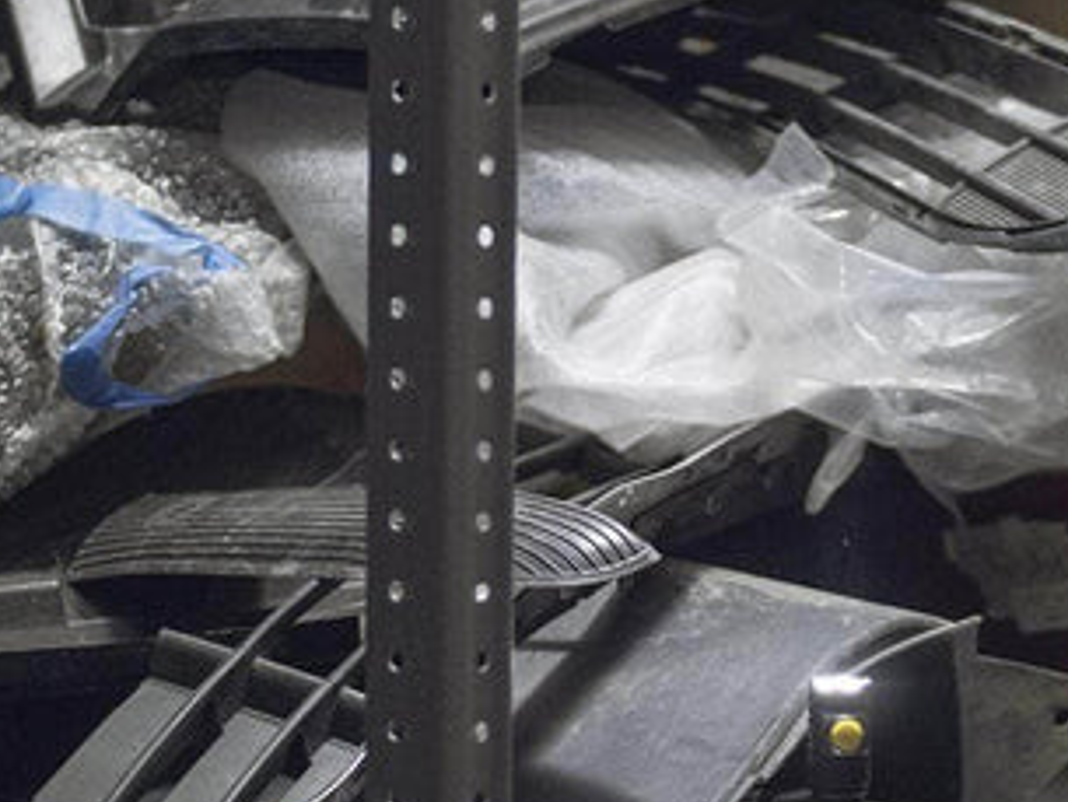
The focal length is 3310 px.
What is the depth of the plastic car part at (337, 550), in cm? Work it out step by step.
Endpoints: (80, 542), (661, 554)
True size ≈ 27.9 cm
Size in pixels = √((661 − 80)² + (554 − 542)²) = 581 px
Distance = focal length × true size ÷ size in pixels = 3310 × 27.9 ÷ 581 = 158.9 cm
